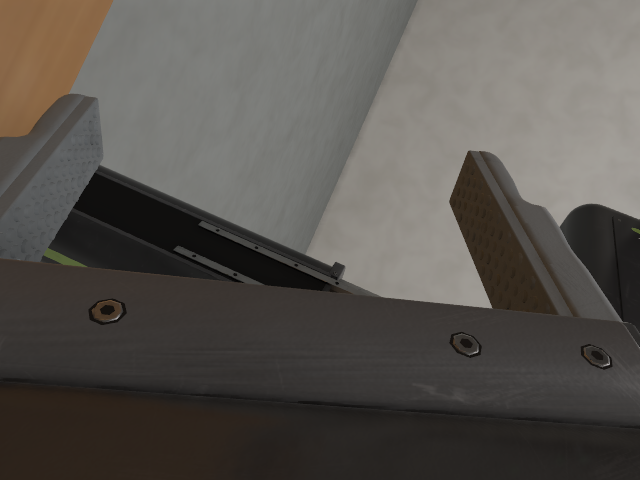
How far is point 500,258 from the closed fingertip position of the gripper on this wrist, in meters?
0.071

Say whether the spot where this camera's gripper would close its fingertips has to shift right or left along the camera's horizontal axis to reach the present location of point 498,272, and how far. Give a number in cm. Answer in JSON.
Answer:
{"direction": "right", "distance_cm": 5.6}

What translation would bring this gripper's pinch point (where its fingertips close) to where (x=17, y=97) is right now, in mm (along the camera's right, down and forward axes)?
(-136, -42, 89)

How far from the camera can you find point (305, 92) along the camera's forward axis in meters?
3.504

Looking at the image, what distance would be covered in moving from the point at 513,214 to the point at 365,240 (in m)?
6.079

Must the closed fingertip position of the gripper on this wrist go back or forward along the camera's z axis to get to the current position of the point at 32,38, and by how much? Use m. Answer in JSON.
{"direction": "forward", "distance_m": 0.083}

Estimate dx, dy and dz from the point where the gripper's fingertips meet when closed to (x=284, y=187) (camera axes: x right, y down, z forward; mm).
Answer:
(-264, -379, 3851)

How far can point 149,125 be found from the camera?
1852 mm

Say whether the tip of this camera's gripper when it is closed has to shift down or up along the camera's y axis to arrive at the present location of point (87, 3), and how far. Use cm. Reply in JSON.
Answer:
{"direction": "up", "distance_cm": 9.5}

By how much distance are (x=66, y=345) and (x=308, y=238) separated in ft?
19.499

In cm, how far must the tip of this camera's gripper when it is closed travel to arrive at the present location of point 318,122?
413.2

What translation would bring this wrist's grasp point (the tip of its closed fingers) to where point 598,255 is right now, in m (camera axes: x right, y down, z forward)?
(0.289, 0.042, 0.358)

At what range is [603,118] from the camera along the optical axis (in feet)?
19.835

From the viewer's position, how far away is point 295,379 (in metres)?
0.066

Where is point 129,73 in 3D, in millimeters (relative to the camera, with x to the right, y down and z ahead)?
(-596, -521, 1623)

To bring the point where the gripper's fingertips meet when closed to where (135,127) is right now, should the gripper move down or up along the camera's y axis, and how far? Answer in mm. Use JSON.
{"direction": "up", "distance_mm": 358}

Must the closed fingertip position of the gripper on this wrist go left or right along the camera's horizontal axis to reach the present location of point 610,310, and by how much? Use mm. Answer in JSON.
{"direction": "right", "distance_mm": 71}

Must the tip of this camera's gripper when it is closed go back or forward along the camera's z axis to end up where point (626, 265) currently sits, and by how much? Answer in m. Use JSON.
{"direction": "forward", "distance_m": 0.350}

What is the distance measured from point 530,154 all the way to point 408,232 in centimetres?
169.3

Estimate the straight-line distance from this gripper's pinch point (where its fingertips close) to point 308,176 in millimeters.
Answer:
4530
